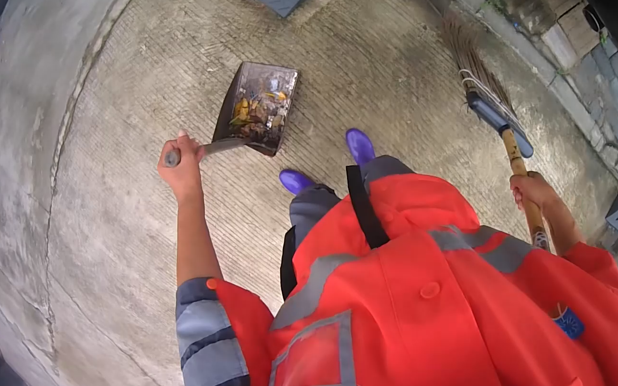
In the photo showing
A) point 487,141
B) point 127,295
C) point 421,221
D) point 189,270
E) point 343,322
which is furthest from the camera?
point 127,295

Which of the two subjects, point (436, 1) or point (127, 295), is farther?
point (127, 295)

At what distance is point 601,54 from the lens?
828 mm

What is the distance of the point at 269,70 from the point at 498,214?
125.5cm

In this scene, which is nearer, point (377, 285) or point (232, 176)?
point (377, 285)

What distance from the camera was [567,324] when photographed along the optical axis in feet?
0.503

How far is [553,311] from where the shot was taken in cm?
17.3

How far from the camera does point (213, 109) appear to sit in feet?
3.777

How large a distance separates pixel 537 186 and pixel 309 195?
0.591 meters

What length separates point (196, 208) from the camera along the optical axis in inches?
16.14

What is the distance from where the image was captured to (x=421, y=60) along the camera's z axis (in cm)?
103.6

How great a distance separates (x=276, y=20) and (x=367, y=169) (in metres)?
0.715

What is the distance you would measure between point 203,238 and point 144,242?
124.8 centimetres

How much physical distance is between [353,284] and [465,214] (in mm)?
295

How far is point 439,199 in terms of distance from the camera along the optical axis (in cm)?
45.3

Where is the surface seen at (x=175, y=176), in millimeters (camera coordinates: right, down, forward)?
(-204, -31, 413)

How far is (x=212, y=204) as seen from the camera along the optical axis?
1.334 m

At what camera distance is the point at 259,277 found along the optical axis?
1419 millimetres

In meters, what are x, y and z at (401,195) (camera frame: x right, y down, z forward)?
(0.154, 0.003, 0.479)

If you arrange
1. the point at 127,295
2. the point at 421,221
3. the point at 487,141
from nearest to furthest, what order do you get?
1. the point at 421,221
2. the point at 487,141
3. the point at 127,295

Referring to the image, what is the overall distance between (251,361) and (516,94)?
1.397 meters

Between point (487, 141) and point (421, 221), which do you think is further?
point (487, 141)

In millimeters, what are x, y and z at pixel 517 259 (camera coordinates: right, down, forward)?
(220, 66, 248)
